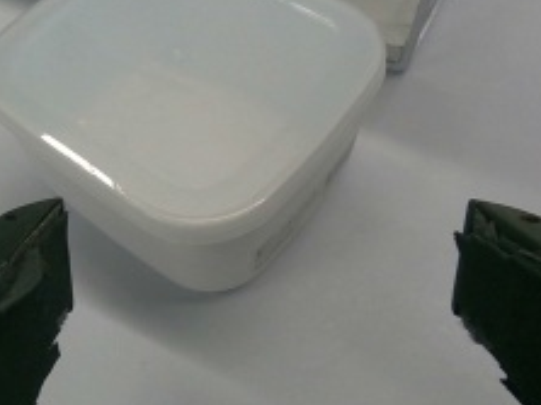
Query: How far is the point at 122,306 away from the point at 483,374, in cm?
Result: Roughly 13.4 centimetres in a straight line.
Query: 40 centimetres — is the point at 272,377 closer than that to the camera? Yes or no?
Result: yes
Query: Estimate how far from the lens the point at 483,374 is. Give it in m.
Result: It's roughly 0.194 metres from the lens.
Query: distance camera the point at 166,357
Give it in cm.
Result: The camera is 19.1 centimetres from the point at 166,357.
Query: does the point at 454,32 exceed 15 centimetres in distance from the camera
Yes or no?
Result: yes
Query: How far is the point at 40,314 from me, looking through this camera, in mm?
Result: Depth: 78 millimetres.
